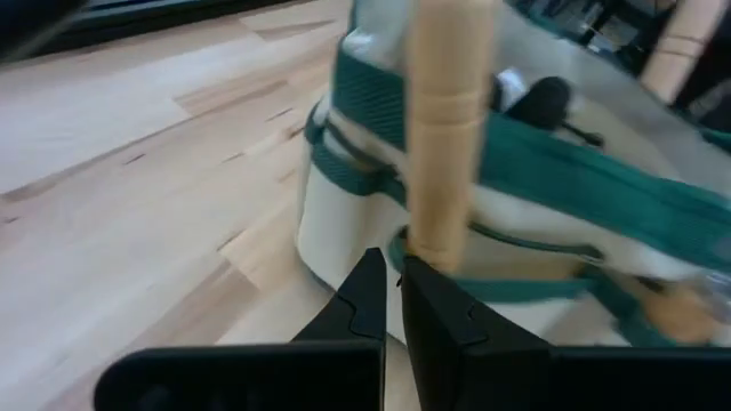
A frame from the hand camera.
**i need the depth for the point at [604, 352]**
3.8 centimeters.

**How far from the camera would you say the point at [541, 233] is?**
12.7 centimeters.

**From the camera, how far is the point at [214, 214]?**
21.6 centimeters.

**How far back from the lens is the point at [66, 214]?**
18.9 centimeters.

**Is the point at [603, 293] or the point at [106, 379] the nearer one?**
The point at [106, 379].

